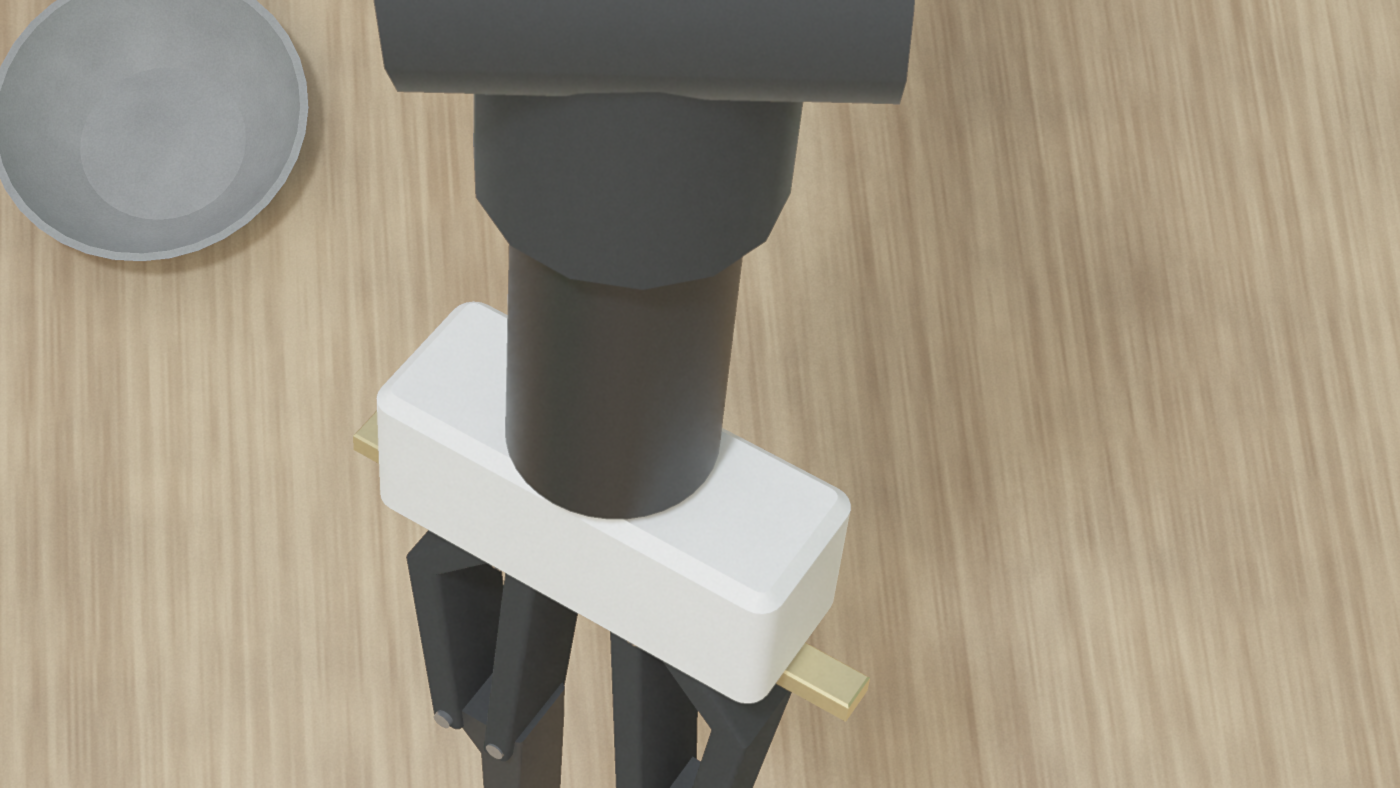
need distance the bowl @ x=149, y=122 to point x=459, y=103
11.6 cm

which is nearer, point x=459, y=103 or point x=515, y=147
point x=515, y=147

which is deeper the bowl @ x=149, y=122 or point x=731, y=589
the bowl @ x=149, y=122

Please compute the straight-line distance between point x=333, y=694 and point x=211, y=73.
24.4 cm

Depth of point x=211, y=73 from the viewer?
101.0 cm

